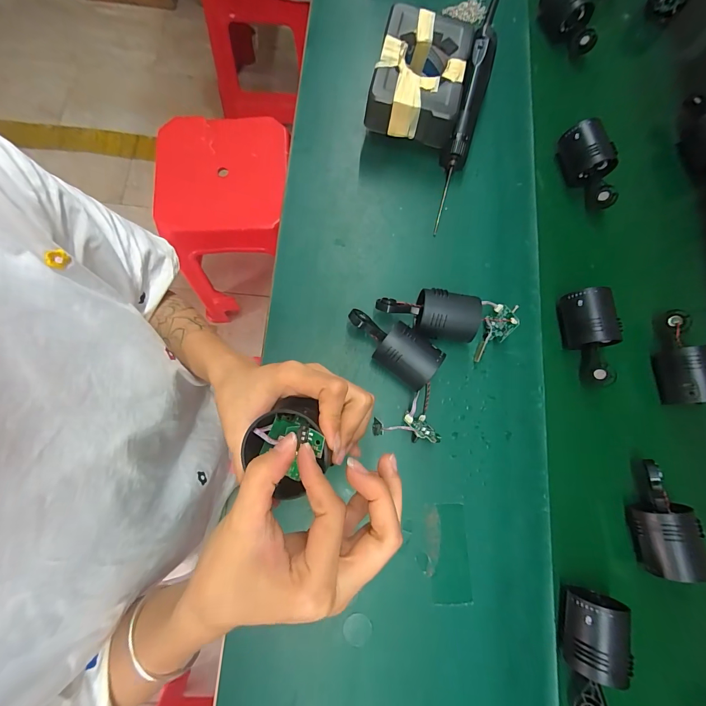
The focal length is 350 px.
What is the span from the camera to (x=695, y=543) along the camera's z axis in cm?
36.1

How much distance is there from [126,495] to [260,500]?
12.1 cm

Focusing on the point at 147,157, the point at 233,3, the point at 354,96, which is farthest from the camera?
the point at 147,157

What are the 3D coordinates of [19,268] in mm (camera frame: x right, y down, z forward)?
(-189, -48, 197)

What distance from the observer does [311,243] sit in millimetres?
451

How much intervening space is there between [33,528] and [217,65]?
145.3 centimetres

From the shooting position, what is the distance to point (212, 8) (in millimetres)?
980

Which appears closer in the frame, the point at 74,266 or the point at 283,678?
the point at 74,266

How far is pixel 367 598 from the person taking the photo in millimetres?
369

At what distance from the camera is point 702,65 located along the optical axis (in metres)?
0.879

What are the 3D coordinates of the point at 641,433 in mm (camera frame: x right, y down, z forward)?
(400, 111, 483)

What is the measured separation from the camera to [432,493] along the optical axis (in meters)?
0.395

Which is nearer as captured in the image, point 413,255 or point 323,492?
point 323,492

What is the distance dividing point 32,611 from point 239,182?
79.1cm

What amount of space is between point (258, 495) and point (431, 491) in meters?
0.264

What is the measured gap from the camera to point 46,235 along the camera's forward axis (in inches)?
8.82

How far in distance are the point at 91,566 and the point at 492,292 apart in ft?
1.542

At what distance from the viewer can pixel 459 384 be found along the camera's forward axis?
42.6 centimetres

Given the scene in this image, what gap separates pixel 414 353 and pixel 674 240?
90.4 cm

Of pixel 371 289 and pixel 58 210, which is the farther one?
pixel 371 289

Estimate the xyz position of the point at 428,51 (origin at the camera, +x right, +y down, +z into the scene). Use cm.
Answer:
(10.0, -39.9, 46.0)

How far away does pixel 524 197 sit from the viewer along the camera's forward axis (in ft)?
1.588

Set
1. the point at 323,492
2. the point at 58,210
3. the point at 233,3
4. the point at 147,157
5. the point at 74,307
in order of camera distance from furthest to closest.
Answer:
the point at 147,157 → the point at 233,3 → the point at 58,210 → the point at 74,307 → the point at 323,492
